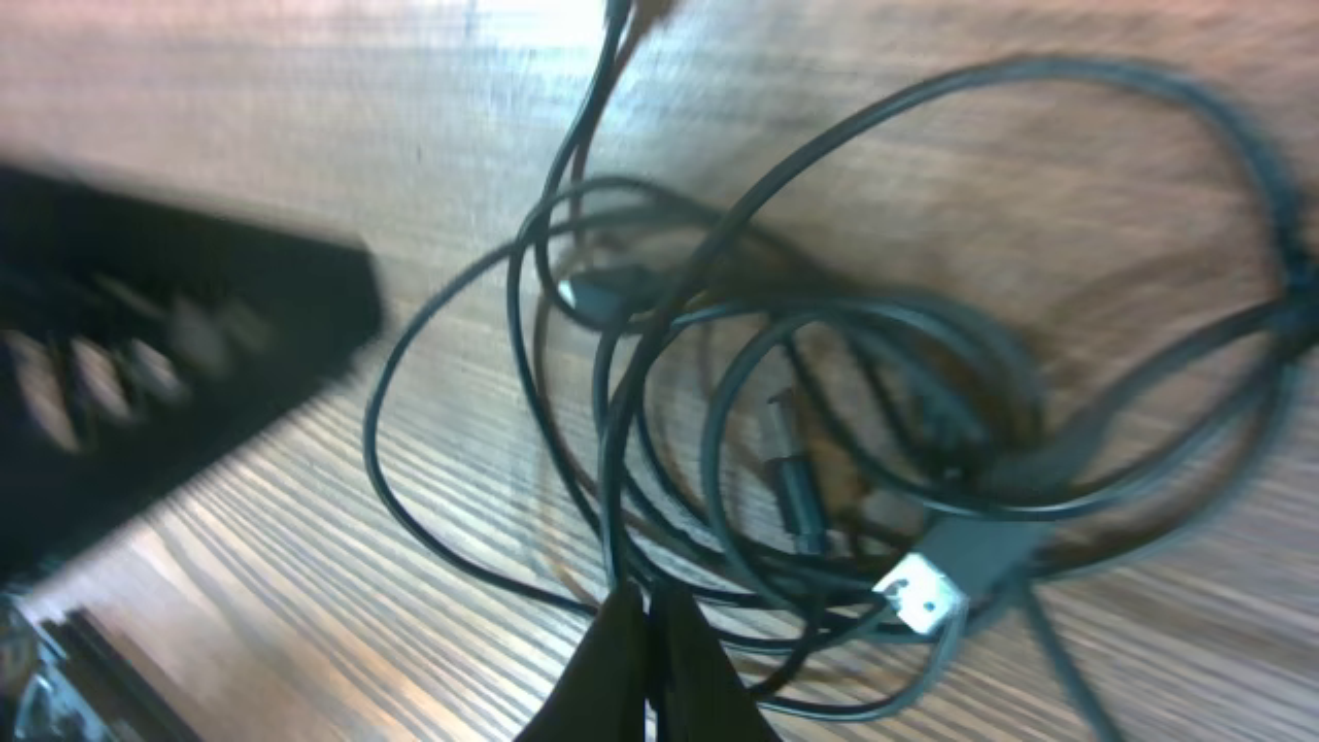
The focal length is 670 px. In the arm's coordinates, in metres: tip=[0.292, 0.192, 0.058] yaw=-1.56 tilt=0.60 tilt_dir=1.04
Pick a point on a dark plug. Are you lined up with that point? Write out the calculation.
Dark plug: at (790, 466)
Going straight down, the gripper lands at: (795, 496)
Gap right in the image ~ -0.002 m
Gap up in the image ~ 0.006 m
Image right, in the arm's axes = (cos(yaw), sin(yaw)) = (cos(-1.56), sin(-1.56)) = (0.011, -1.000)
Image up, in the arm's axes = (-sin(yaw), cos(yaw)) = (1.000, 0.011)
Move = gap right * image right + gap up * image up = -0.002 * (0.011, -1.000) + 0.006 * (1.000, 0.011) = (0.006, 0.002) m
Target = tip + move = (0.292, 0.192) + (0.006, 0.002) = (0.298, 0.194) m
Length of the move = sqrt(0.006**2 + 0.002**2) = 0.006 m
Lined up (within 0.02 m)? 0.006 < 0.02, so yes
